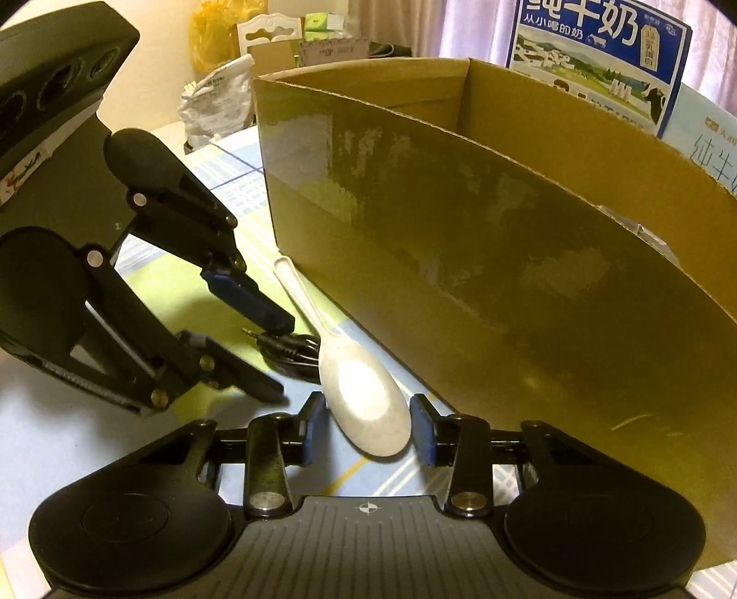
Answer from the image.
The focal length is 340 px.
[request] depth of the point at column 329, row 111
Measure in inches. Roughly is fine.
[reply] 5in or so.
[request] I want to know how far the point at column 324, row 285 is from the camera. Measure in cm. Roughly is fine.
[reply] Roughly 21cm from the viewpoint.
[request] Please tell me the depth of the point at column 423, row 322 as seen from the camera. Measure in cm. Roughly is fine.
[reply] It's roughly 15cm from the lens.
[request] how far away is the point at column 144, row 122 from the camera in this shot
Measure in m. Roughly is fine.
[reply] Close to 1.18m.
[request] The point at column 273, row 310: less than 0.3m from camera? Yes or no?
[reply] yes
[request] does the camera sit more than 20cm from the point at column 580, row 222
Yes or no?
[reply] no
